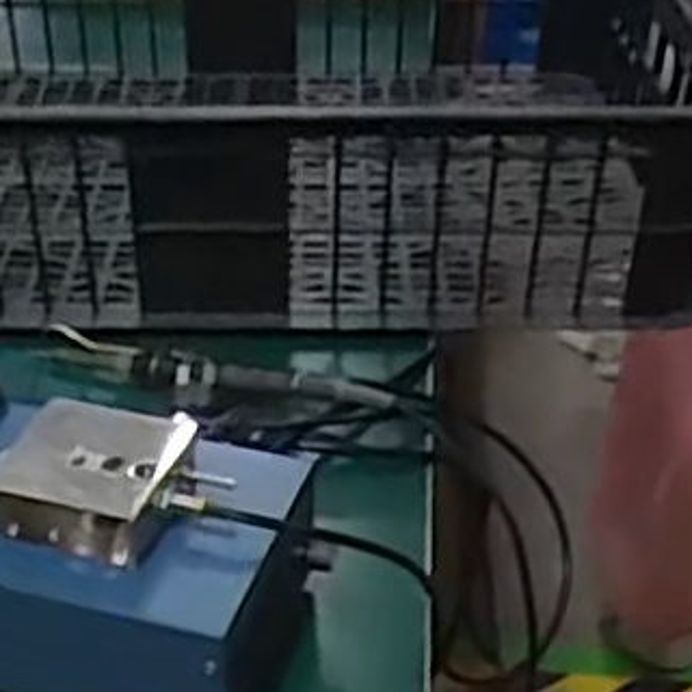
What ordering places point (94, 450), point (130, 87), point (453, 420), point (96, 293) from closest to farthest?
point (94, 450), point (453, 420), point (96, 293), point (130, 87)

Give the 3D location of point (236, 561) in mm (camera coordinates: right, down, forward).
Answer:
(-42, 82, 482)

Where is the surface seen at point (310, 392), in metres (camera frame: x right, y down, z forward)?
(-0.019, 0.025, 0.669)

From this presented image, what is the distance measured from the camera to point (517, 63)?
3.668 ft

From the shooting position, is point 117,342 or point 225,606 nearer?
point 225,606

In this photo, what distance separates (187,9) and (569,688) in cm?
91.7

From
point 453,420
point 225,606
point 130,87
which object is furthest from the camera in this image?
point 130,87

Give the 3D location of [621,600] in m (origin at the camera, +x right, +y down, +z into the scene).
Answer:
(0.338, 0.312, 1.563)

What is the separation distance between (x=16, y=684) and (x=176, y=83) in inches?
25.07

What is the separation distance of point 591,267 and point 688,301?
0.064 metres

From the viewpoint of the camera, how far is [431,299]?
768 mm

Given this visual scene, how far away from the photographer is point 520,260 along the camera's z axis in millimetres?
792

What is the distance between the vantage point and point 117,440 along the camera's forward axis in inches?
20.07

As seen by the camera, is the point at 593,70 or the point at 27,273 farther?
the point at 593,70

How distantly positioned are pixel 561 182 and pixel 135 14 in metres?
0.372

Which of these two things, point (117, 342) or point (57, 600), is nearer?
point (57, 600)

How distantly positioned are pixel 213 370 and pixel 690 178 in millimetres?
274

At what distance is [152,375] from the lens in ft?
2.281

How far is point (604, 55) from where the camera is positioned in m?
1.024

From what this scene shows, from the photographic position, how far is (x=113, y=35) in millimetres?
1034

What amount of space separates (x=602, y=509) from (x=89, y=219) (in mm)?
955

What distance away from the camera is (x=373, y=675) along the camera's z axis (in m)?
0.524

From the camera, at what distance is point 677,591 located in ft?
5.059
